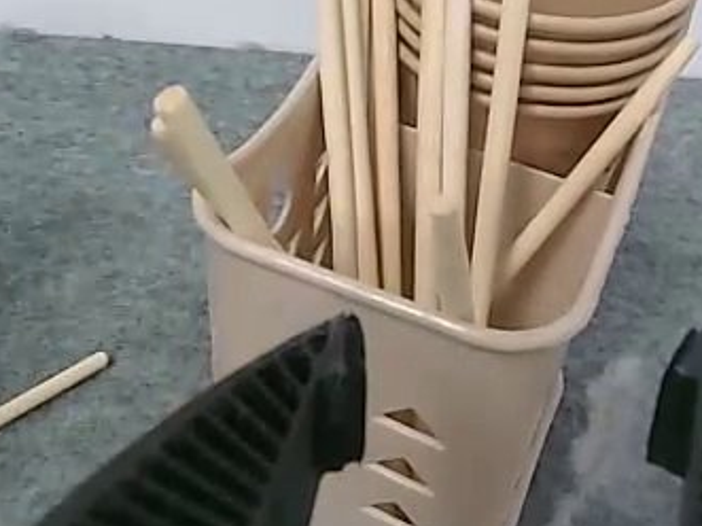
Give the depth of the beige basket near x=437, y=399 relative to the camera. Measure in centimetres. 17.6 centimetres.
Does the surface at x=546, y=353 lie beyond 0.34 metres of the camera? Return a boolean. False
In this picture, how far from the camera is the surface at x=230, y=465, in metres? 0.102 metres.
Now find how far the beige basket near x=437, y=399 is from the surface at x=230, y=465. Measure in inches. 3.1 inches.
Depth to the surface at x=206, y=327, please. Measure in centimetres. 36.1 centimetres.
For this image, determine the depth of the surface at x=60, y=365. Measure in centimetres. 34.6 centimetres.
